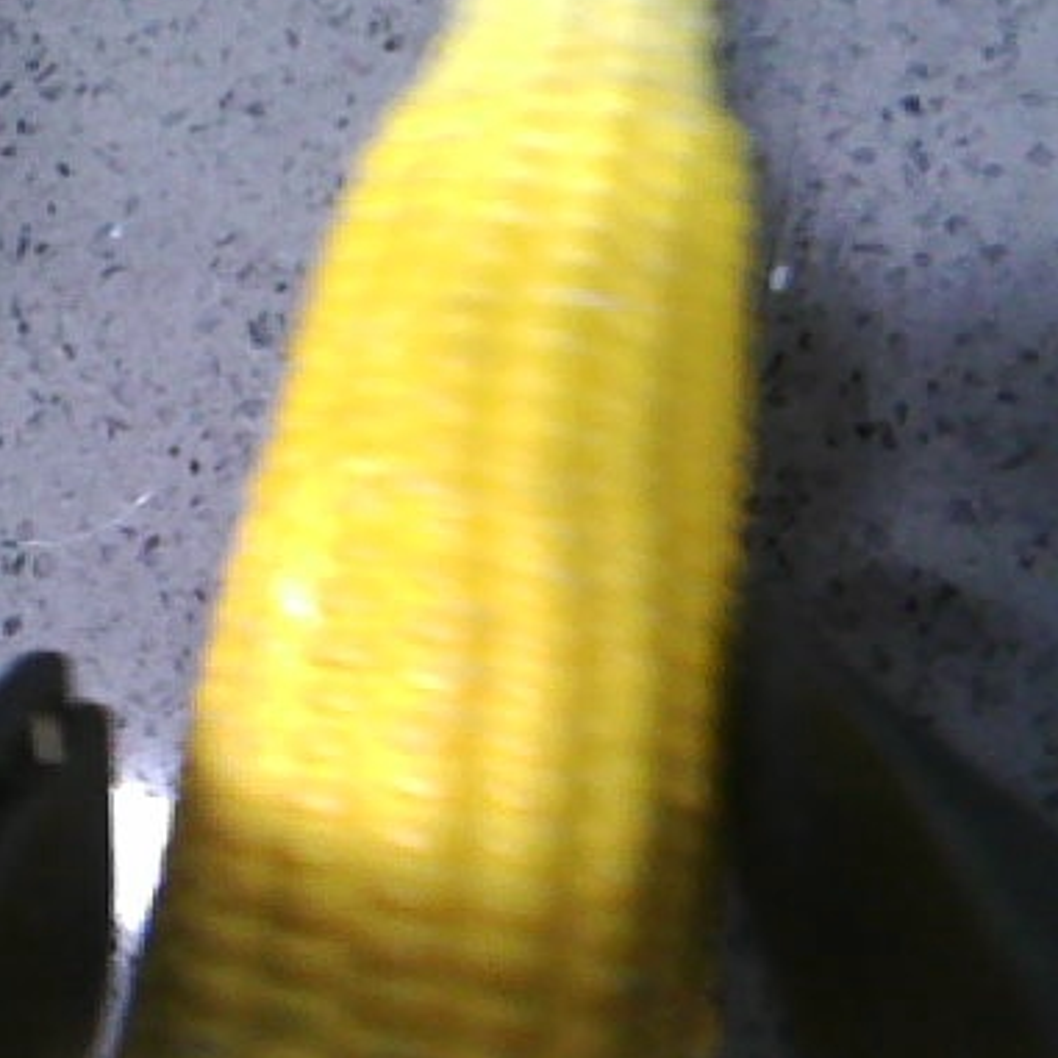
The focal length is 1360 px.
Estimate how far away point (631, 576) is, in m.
0.11
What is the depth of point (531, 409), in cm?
11.3
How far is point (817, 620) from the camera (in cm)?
14.6
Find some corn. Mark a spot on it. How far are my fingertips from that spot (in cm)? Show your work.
Where the fingertips would meet: pixel (420, 743), depth ≈ 11.7 cm
Corn: pixel (440, 856), depth ≈ 10.0 cm
Forward = object depth − fingertip depth = 10.0 − 11.7 = -1.7 cm
Right of the fingertips ≈ 0.1 cm
Down from the fingertips ≈ 0.4 cm
Total distance = √(forward² + right² + down²) = √((-1.7)² + 0.1² + 0.4²) = 1.7 cm
